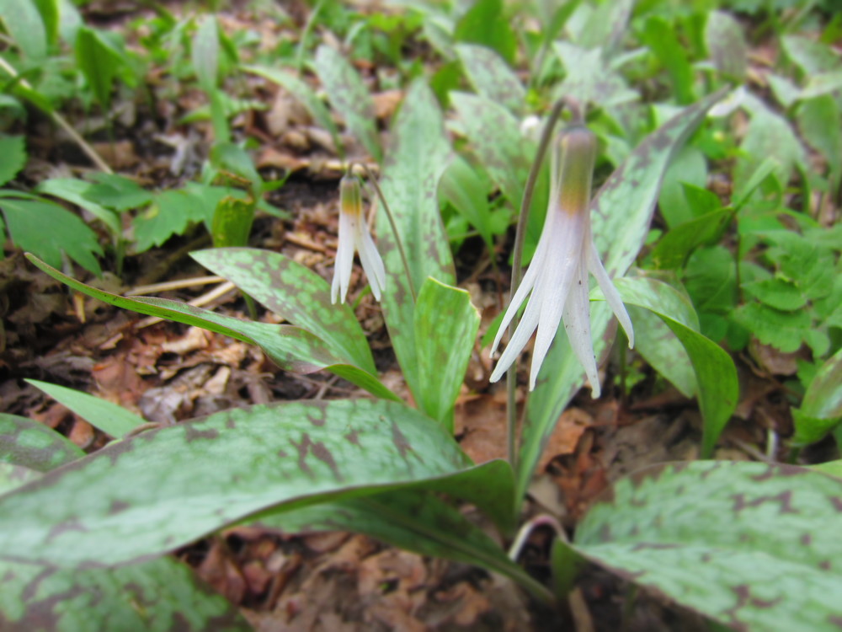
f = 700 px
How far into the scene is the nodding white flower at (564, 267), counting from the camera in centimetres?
Roughly 15.1 centimetres.

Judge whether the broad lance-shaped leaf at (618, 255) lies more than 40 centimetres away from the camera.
No.

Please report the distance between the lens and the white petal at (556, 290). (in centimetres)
Roughly 15.1 centimetres.

